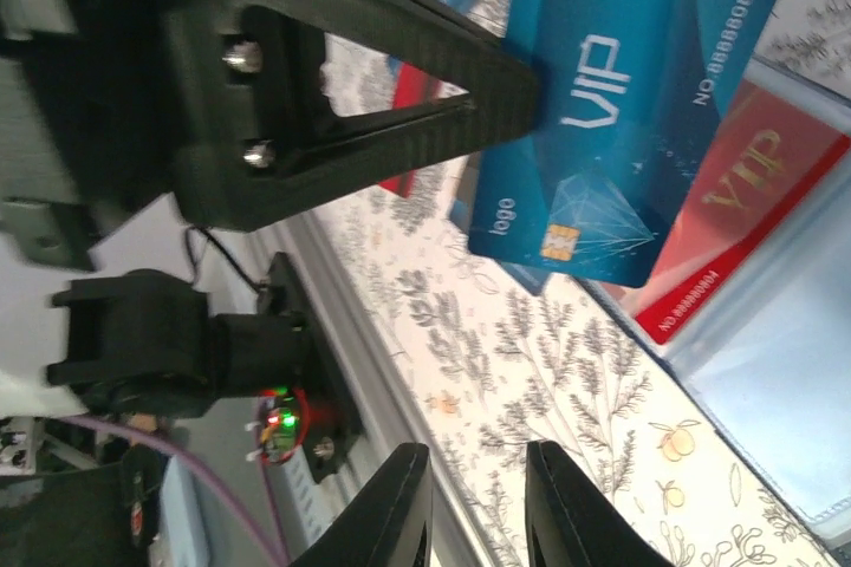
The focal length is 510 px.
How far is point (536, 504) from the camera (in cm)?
8.1
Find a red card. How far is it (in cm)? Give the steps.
Location: (777, 148)
Endpoints: (656, 341), (799, 110)
Apparent size = √((799 - 656)² + (341 - 110)²) = 272 px
True size ≈ 8.6 cm
Depth = focal length · true size / apparent size = 510 · 8.6 / 272 = 16.1 cm
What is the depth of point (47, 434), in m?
2.911
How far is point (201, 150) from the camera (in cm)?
11.1
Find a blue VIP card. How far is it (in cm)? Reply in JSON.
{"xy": [637, 62], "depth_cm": 11.0}
